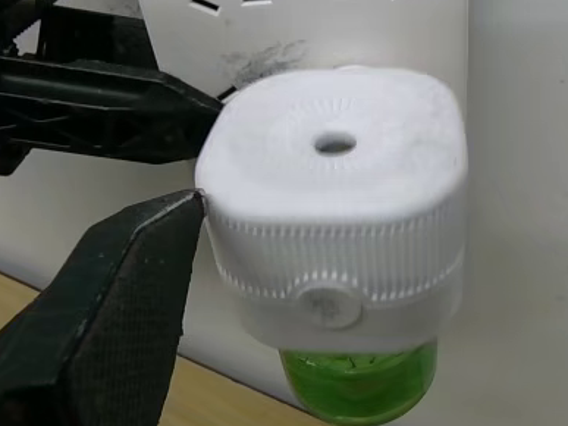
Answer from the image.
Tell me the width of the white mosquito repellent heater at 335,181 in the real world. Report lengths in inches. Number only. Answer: 1.9
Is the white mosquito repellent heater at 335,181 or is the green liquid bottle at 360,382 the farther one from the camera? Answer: green liquid bottle
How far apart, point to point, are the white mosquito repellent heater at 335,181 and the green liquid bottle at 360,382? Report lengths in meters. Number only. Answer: 0.061
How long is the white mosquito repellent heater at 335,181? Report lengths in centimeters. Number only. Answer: 9.1
